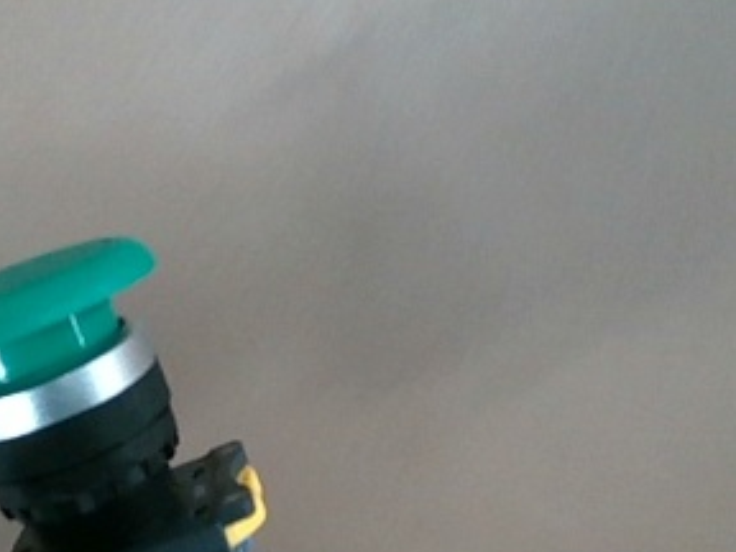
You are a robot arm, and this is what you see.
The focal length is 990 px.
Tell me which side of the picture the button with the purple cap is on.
The cap is green, not purple; it's on the left.
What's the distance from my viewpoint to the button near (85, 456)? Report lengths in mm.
126
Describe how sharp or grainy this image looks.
The image is somewhat soft and grainy, with a blurry background.
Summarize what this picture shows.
A green mushroom-style push button with a silver ring and a black body sits at the lower left against a plain grayish-brown surface.
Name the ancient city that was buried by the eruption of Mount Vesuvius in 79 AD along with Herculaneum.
Pompeii was buried by that eruption along with Herculaneum.
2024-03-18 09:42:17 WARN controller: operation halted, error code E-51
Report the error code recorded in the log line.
E-51
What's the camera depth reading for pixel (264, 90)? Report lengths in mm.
227
